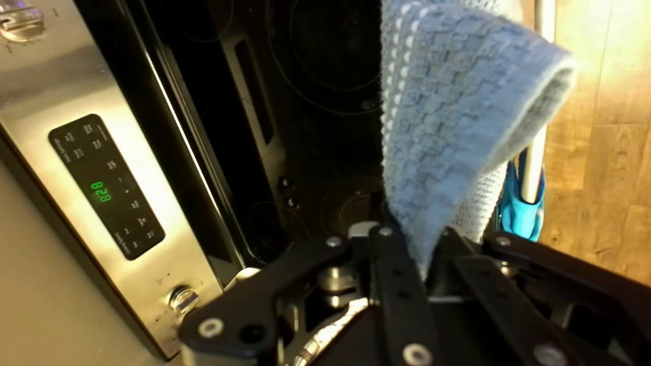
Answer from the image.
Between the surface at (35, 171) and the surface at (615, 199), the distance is 170.0 cm.
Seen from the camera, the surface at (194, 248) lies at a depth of 72.4 cm.
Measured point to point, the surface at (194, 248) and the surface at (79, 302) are 20.4 cm apart.
